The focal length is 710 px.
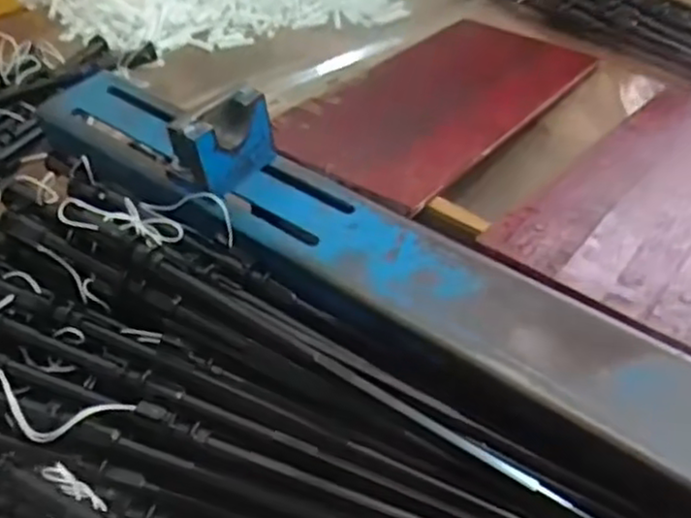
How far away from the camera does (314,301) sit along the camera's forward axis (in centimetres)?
50.2

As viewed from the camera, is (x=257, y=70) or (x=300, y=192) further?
(x=257, y=70)

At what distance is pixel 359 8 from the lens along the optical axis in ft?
2.90

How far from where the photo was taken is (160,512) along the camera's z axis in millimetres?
404

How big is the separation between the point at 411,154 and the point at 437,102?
103mm

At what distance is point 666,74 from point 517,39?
0.16 m

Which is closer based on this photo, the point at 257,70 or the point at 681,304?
the point at 681,304

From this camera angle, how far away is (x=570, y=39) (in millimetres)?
786

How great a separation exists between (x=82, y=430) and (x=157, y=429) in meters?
0.04

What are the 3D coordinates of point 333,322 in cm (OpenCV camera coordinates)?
(-0.8, 4.4, 49.4)

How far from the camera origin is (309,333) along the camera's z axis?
48.4 cm

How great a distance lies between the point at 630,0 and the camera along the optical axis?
0.80 metres

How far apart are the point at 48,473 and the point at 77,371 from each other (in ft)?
0.36

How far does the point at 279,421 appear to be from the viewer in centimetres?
45.1

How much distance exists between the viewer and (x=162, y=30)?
884 millimetres

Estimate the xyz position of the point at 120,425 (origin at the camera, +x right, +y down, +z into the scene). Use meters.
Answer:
(-0.135, 0.100, 0.432)

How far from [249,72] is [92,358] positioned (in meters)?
0.46

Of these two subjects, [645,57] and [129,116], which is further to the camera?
[645,57]

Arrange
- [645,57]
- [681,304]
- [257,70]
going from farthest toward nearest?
[257,70] → [645,57] → [681,304]

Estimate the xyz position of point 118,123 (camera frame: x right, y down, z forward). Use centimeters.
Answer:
(-20.2, -12.0, 64.1)

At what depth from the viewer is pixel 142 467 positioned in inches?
16.67

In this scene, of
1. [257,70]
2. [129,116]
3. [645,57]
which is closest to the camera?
[129,116]

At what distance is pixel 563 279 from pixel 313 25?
52.9 centimetres
